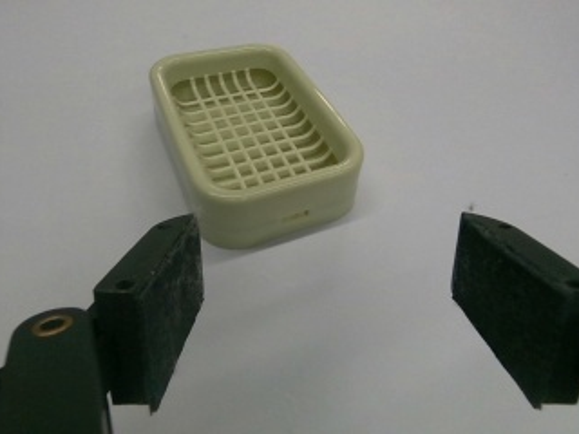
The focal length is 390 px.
how far away is the spot at x=279, y=107 from the spot at x=426, y=62
Use m.
around 0.156 metres

Which of these is closer to the viewer: the spot at x=523, y=310 or the spot at x=279, y=107?
the spot at x=523, y=310

0.4 metres — is the spot at x=125, y=85 closer than that to the camera? Answer yes or no.
yes

Tell me how far into the scene the spot at x=357, y=170 sits, measured from the camera. Use m.
around 0.187 metres

How far back from the lens is the spot at x=259, y=226, in m?
around 0.179 metres

Which is the closer of the two, the spot at x=426, y=62 or the spot at x=44, y=292?
the spot at x=44, y=292

